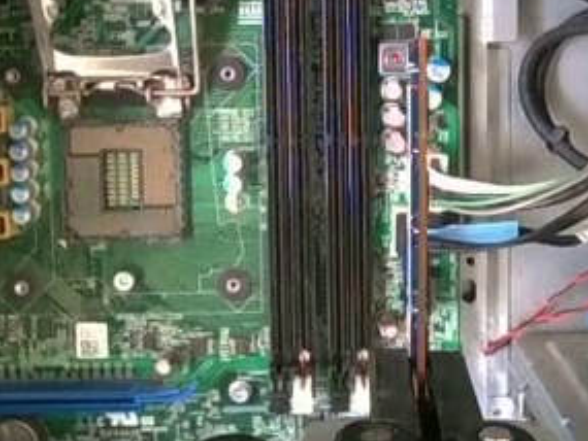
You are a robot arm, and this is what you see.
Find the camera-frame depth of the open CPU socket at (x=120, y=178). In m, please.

0.292 metres.

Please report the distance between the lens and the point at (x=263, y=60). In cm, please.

28.1 centimetres.

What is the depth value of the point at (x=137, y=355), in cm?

30.6 centimetres.

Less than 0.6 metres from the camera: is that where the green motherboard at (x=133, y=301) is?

Yes.

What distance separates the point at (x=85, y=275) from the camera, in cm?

30.1 centimetres.

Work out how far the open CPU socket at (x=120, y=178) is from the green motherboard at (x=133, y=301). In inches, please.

1.8 inches.

